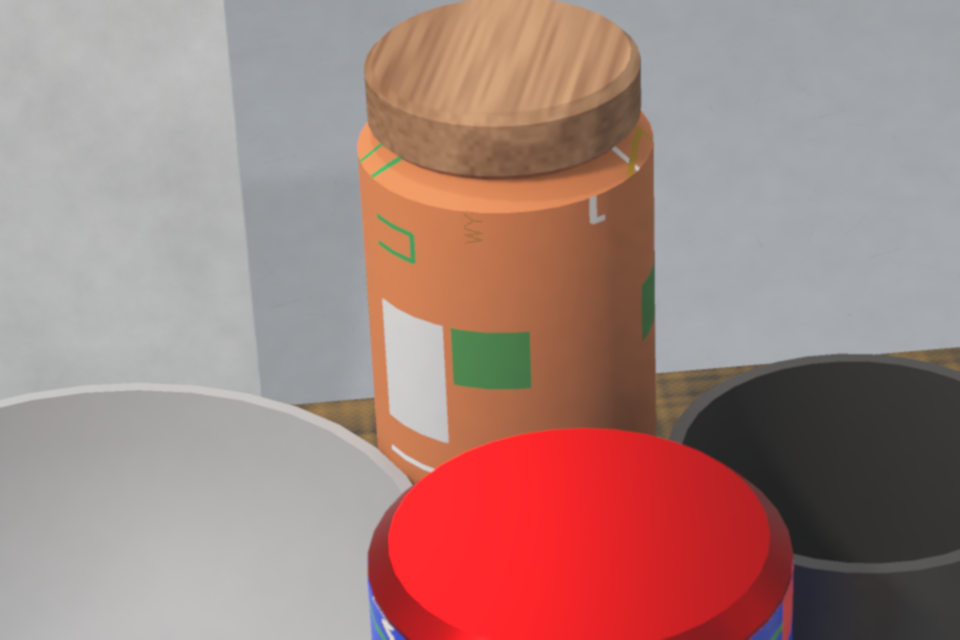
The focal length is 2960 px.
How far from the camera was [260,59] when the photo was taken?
298.9 cm

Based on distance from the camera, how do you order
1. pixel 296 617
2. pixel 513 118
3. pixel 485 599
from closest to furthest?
pixel 485 599
pixel 513 118
pixel 296 617

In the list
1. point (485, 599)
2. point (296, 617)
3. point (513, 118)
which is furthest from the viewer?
point (296, 617)

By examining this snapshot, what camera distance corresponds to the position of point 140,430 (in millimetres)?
666

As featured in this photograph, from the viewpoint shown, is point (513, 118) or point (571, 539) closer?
point (571, 539)

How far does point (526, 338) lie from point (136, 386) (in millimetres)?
108

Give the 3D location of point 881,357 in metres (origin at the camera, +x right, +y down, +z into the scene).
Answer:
(0.083, 0.008, 0.614)

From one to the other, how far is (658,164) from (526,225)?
219.2 centimetres

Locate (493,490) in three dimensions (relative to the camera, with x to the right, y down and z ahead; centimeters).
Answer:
(0.2, 3.0, 52.5)

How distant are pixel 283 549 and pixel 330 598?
0.02 m

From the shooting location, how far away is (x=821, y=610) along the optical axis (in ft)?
1.83

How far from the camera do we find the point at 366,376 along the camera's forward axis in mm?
2475

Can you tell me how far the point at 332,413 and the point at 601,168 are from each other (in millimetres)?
180

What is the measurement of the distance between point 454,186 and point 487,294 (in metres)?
0.02

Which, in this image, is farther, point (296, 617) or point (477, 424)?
point (296, 617)

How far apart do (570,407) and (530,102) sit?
6.9 centimetres

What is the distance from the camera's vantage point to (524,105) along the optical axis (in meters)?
0.58

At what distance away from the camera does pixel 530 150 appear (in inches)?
22.86

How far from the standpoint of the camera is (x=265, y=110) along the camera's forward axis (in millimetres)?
2894

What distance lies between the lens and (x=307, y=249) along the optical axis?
8.725 feet

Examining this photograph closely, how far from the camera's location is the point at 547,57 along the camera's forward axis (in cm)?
59.8

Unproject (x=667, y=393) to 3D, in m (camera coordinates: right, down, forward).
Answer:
(0.048, 0.019, 0.754)
